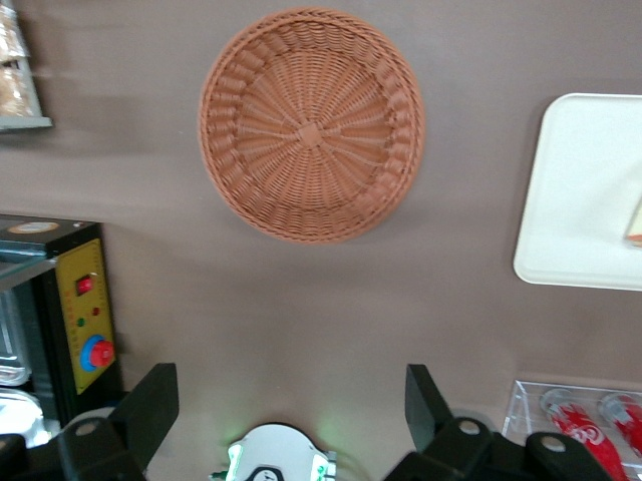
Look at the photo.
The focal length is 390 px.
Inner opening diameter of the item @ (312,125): 0.274 m
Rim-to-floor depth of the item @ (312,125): 0.047 m
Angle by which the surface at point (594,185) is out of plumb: 90 degrees
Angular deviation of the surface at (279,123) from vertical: 88 degrees
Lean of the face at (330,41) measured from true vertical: 31 degrees
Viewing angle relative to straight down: 19 degrees
